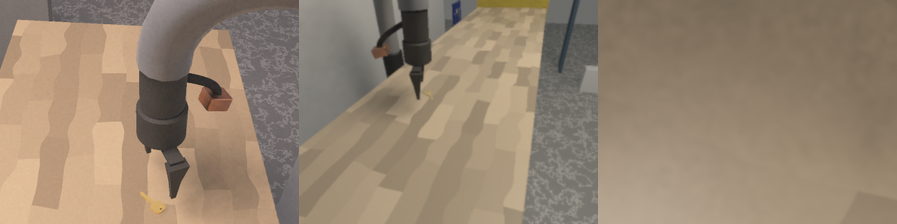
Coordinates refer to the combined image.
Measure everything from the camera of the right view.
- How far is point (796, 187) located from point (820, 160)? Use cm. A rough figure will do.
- 1 cm.
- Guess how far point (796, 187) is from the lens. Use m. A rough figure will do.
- 0.17 m.
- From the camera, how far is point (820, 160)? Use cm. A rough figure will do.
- 16 cm.
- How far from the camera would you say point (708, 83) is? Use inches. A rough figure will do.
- 6 in.
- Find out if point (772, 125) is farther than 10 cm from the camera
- Yep.
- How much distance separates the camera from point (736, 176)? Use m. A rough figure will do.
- 0.16 m.
